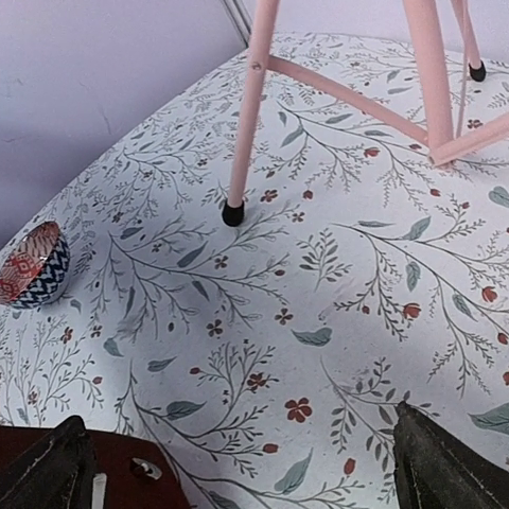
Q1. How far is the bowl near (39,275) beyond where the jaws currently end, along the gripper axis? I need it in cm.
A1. Roughly 23.0cm.

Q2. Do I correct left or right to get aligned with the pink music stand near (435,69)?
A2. From what I can see, right.

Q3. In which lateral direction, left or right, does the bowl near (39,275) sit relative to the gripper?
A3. Should be left.

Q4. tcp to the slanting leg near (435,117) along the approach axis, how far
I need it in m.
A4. Roughly 0.154m.

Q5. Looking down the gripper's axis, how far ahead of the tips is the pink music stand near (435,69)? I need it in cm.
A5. The pink music stand near (435,69) is 13.9cm ahead.

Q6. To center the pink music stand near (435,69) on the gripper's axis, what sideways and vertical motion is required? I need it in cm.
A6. The gripper should go 11.5cm right and 11.1cm up.

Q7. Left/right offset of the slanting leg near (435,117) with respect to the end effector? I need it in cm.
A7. It's 12.7cm right.

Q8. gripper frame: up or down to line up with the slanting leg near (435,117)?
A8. Move the gripper up.

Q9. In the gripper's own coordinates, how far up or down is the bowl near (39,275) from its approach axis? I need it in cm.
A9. Go 7.6cm down.

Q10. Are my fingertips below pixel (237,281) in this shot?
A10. Yes.

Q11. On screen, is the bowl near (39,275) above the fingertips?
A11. Yes.

